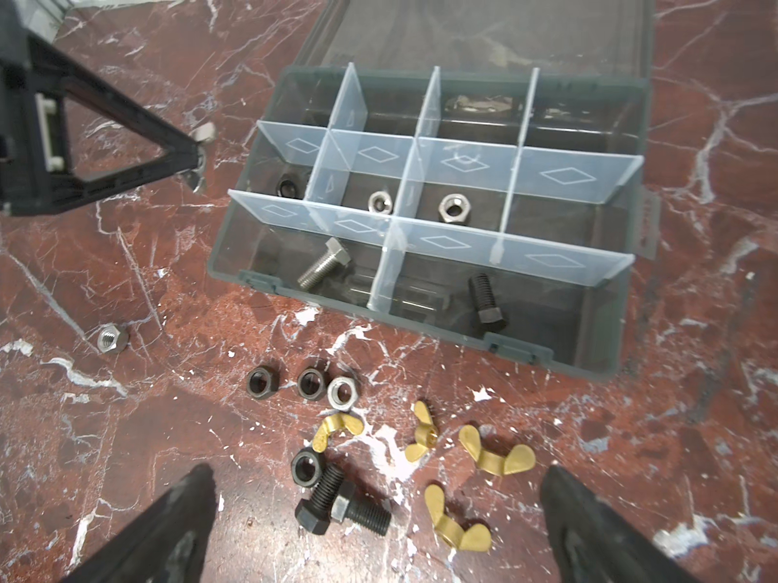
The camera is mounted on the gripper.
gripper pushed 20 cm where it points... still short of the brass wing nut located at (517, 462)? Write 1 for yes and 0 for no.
0
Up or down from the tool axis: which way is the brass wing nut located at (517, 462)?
down
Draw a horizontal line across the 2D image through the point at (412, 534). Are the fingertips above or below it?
above
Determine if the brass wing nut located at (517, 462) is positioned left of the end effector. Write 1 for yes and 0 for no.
0
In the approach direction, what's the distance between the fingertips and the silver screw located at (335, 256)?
20.1 cm
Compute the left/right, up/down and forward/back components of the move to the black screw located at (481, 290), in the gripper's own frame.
8.3 cm right, 2.1 cm down, 15.8 cm forward
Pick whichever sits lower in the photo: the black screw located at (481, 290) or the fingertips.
the fingertips
